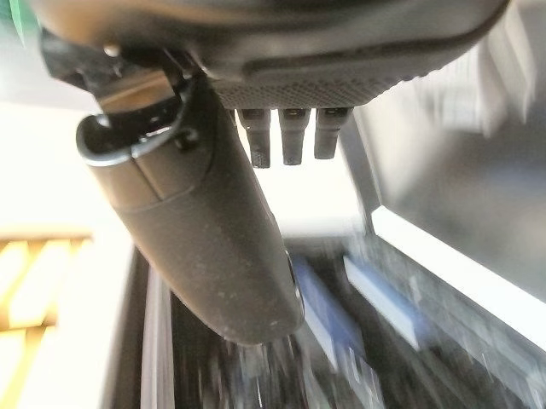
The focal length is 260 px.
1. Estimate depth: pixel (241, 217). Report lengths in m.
Around 0.065 m.
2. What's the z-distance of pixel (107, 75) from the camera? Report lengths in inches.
Around 1.8 in.
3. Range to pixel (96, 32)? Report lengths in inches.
Around 1.6 in.
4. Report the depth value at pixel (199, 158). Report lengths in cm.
Around 5.2 cm.
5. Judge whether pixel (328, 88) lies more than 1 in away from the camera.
Yes.
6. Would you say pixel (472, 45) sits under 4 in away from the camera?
Yes.
